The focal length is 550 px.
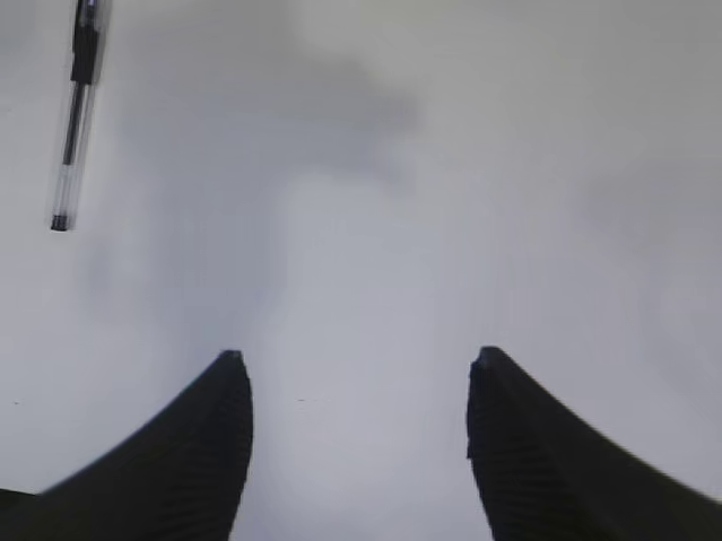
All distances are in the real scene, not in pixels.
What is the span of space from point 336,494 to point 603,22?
12.82 inches

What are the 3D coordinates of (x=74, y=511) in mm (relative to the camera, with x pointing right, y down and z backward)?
(-33, 28, -66)

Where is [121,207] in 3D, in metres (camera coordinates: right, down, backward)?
(-0.136, -0.036, -0.316)

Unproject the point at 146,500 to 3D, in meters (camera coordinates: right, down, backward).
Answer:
(-0.026, 0.028, -0.068)

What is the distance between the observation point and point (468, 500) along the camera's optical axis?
0.343 meters

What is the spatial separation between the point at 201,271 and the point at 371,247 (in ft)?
0.326

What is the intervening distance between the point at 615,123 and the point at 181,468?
0.335 m

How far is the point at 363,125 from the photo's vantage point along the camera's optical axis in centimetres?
32.4

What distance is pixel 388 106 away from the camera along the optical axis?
32.4 centimetres

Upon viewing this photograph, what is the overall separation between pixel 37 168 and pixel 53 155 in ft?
0.038

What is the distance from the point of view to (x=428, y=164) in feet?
1.077

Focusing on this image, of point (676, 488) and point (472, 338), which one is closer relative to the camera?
point (676, 488)

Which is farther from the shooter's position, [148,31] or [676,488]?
[148,31]

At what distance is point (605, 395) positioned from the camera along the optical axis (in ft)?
1.133

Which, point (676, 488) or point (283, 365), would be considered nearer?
point (676, 488)

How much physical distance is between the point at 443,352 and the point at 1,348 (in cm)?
25.2

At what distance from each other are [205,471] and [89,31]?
295 millimetres

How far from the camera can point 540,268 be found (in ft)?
1.107

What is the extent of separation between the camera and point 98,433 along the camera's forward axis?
1.062 feet

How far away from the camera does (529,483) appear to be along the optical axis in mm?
86

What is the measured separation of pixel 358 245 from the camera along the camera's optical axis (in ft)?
1.076
